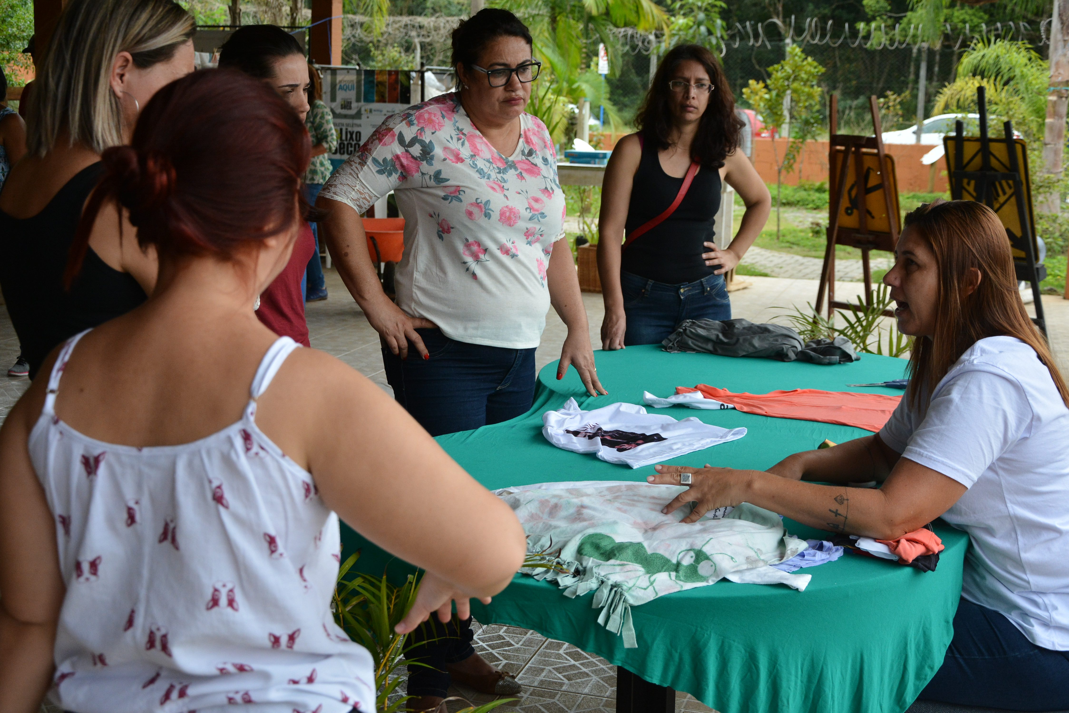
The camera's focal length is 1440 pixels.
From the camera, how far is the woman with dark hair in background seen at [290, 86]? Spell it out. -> three hundred twelve centimetres
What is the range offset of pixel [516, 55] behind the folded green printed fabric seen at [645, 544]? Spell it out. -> sixty-eight centimetres
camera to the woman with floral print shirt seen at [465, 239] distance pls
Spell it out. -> three hundred thirteen centimetres
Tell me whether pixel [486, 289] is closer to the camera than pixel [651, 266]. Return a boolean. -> true
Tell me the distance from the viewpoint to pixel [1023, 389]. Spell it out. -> two hundred fifty-one centimetres
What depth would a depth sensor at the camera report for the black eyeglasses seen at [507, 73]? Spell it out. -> three hundred eleven centimetres
